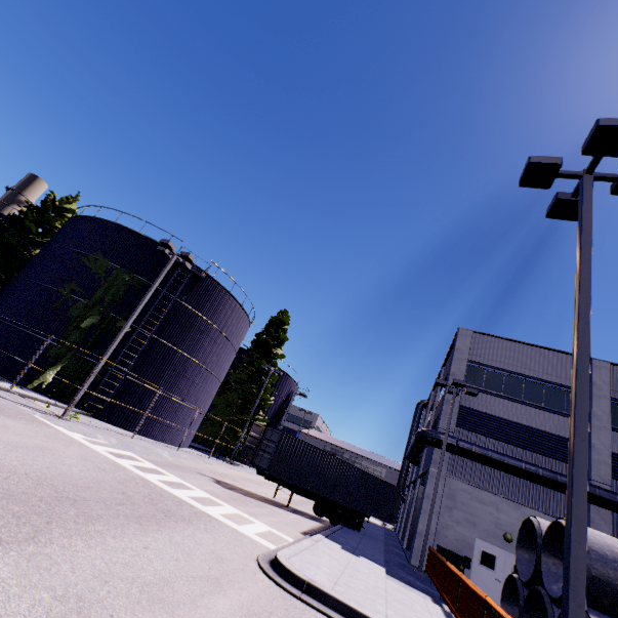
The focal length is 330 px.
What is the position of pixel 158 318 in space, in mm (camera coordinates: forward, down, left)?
(23056, 678, 10698)

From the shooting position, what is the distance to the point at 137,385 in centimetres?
2180

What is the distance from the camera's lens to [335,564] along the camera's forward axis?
999 cm

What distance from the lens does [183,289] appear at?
24404 millimetres

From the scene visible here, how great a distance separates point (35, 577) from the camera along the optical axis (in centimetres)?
394

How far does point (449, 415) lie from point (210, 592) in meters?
17.4

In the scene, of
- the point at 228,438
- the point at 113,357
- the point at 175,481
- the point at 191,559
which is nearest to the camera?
the point at 191,559

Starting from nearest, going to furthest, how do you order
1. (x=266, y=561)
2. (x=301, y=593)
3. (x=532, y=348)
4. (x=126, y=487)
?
(x=301, y=593) → (x=266, y=561) → (x=126, y=487) → (x=532, y=348)

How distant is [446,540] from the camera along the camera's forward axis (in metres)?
18.4

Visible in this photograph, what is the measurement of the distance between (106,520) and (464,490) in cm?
1951

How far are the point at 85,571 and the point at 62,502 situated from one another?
2.55 metres

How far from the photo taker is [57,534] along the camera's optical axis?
5.14m

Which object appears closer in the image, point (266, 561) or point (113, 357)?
point (266, 561)

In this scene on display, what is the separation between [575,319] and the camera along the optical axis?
5.83 meters

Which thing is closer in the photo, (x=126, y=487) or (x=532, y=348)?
(x=126, y=487)

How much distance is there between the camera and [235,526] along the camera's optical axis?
10.4 meters

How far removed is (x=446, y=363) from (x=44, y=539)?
3003 cm

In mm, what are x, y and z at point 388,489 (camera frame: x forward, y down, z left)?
(23362, 12821, -5637)

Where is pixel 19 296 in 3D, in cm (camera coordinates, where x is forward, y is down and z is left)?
(2164, -80, 1936)

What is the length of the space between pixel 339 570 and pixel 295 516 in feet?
31.5

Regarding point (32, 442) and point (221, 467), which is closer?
point (32, 442)

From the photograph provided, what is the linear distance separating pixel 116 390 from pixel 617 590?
23667mm

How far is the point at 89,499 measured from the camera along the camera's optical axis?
716 centimetres
